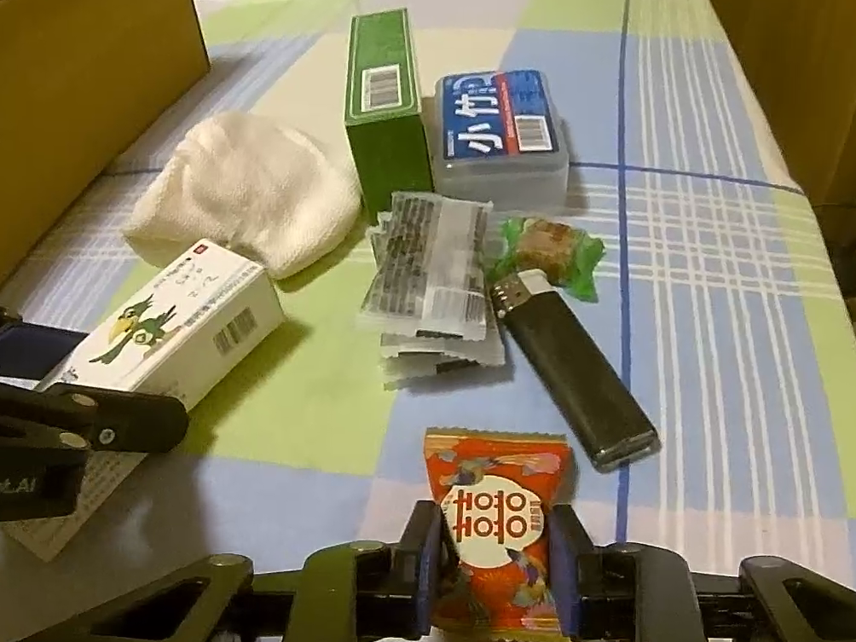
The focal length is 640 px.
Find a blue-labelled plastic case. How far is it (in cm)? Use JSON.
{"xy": [500, 135], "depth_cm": 26.0}
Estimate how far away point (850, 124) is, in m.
0.694
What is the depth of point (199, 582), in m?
0.082
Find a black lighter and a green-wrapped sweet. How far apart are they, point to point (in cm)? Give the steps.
Black lighter: pixel (581, 374), depth ≈ 20.4 cm
Green-wrapped sweet: pixel (546, 251), depth ≈ 23.7 cm
Offset across the image ≈ 4.7 cm
Depth offset = 23.7 − 20.4 = 3.3 cm
Straight-line distance = √(offset across the image² + depth offset²) = √(4.7² + 3.3²) = 5.7 cm
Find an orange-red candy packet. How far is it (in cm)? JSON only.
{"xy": [500, 502], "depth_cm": 14.4}
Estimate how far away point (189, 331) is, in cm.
19.2
